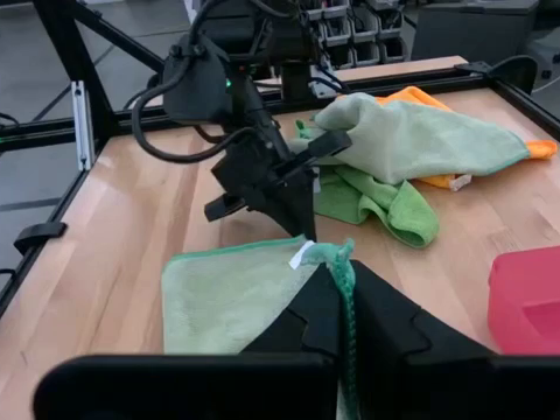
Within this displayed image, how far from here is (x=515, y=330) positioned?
10.73 inches

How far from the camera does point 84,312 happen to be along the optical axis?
1.314 feet

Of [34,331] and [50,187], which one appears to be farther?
[50,187]

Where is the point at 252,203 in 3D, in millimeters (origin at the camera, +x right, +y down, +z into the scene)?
(-29, -7, 417)

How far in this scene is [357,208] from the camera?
0.454 meters

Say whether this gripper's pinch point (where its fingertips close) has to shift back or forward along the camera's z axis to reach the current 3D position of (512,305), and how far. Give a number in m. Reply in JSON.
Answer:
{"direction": "forward", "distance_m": 0.160}

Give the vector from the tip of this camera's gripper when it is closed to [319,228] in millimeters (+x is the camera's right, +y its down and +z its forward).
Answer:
(31, 3, 343)

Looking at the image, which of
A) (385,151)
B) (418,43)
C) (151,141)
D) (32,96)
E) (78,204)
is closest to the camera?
(385,151)

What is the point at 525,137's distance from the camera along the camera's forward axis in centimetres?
54.4

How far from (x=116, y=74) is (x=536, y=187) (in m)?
3.886

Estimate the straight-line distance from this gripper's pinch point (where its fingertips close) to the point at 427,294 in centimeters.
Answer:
28.9

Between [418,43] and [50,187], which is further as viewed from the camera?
[50,187]

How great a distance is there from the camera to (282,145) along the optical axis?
403mm

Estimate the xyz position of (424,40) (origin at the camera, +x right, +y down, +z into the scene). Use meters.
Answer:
(0.768, -0.904, 1.956)

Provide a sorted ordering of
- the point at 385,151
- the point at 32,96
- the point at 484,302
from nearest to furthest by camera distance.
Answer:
the point at 484,302 → the point at 385,151 → the point at 32,96

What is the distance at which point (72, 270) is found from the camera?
453 mm

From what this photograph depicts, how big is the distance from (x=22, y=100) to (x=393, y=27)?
301.2 cm

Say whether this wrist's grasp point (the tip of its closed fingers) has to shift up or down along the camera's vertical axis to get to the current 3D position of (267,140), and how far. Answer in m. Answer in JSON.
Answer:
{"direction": "up", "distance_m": 0.090}

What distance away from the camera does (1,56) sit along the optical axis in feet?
14.531

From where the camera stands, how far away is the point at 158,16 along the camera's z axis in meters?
5.016

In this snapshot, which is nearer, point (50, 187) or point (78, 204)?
point (78, 204)

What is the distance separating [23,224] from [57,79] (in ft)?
7.122

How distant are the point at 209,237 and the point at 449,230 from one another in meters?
0.283

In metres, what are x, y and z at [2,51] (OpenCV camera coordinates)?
(-3.226, -1.845, 4.552)

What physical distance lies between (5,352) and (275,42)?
1.766ft

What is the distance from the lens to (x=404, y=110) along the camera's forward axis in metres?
0.489

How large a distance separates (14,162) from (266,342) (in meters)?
3.009
